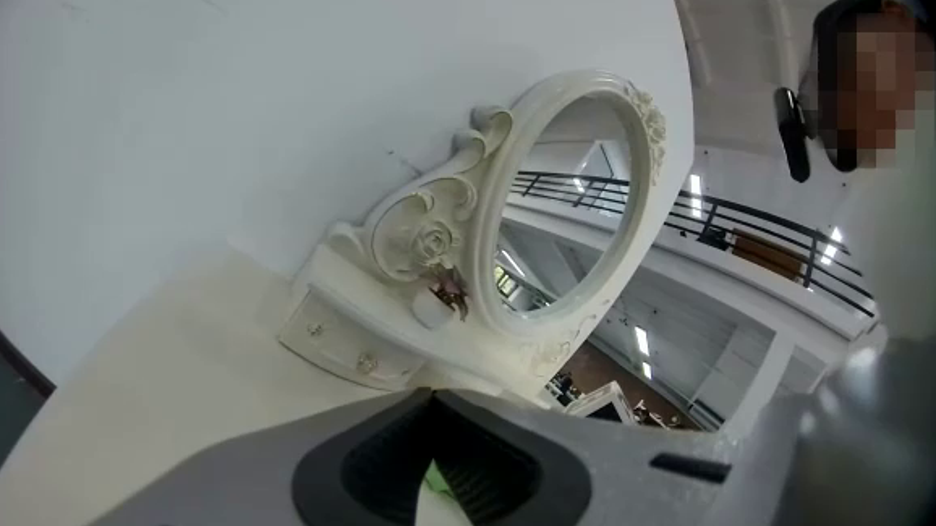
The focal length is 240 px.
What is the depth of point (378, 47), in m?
0.265
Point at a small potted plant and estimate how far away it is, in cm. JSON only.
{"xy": [436, 303], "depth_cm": 33.3}
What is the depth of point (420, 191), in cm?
33.6
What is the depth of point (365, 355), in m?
0.255
